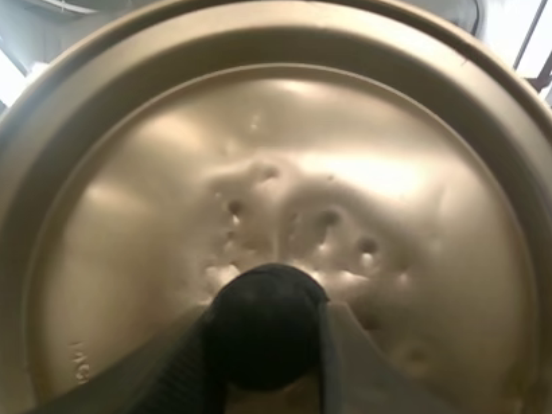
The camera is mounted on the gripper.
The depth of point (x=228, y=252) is 0.142 meters.
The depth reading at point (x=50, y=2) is 2.033 meters.
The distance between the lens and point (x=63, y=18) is 2.062 meters.
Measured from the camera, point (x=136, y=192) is 0.146 meters away.
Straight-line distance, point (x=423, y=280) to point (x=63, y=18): 2.222 meters.
